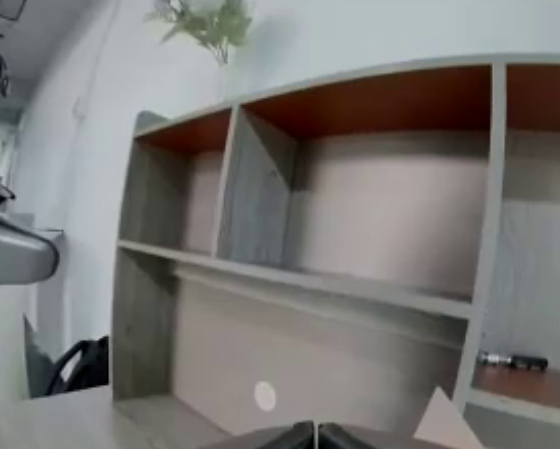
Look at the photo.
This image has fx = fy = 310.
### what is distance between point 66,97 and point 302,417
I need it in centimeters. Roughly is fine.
roughly 224 centimeters

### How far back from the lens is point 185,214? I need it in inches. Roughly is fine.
roughly 27 inches

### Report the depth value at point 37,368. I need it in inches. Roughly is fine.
roughly 51 inches

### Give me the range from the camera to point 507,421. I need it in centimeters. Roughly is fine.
roughly 26 centimeters

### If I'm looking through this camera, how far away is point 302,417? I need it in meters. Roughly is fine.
roughly 0.43 meters

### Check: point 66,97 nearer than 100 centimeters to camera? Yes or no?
no

